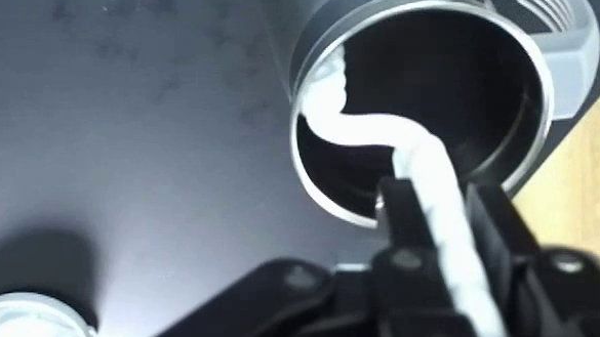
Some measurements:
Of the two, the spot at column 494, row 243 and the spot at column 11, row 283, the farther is the spot at column 11, row 283.
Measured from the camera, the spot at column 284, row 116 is 0.498 metres away.
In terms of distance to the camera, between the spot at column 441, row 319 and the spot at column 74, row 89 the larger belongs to the spot at column 74, row 89.
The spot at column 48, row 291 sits 0.557 metres from the camera.
